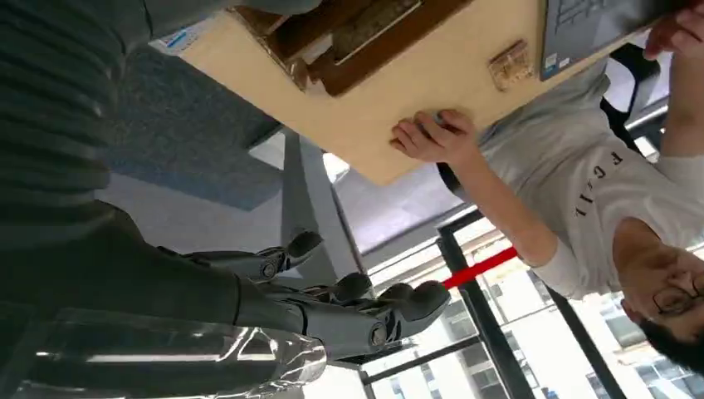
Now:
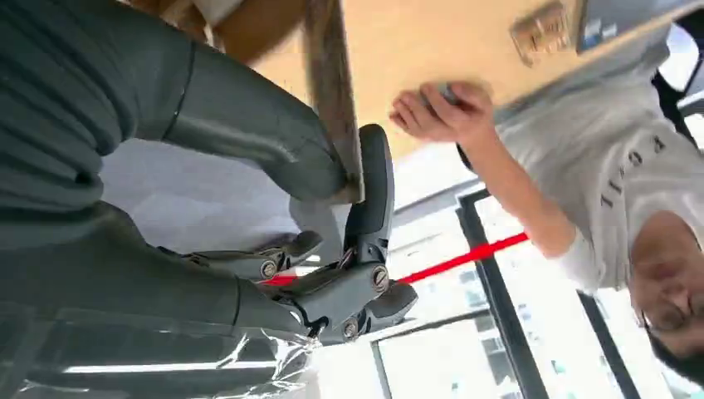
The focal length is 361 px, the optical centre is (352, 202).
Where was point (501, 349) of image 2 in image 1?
[495, 382]
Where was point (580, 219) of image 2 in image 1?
[559, 230]
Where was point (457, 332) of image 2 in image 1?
[449, 364]
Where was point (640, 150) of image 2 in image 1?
[602, 165]
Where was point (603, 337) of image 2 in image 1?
[593, 356]
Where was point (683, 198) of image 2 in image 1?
[645, 204]
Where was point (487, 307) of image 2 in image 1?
[477, 334]
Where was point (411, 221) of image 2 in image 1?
[393, 255]
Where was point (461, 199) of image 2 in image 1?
[440, 230]
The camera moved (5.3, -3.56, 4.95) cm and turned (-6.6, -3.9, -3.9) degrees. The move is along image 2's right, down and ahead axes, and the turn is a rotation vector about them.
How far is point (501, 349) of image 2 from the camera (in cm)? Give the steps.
In image 1: (495, 382)
Lens distortion: small
With the camera's turn undone = (495, 382) rotated by (6.6, 3.9, 3.9) degrees = (505, 347)
Disparity in x = 505 - 501 = 4 px, too small to triangulate
Depth ≈ 326.5 cm
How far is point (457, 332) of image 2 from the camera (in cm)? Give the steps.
In image 1: (449, 364)
Lens distortion: small
With the camera's turn undone = (449, 364) rotated by (6.6, 3.9, 3.9) degrees = (461, 326)
Disparity in y = 326 - 332 = -6 px, too small to triangulate
Depth ≈ 350.1 cm
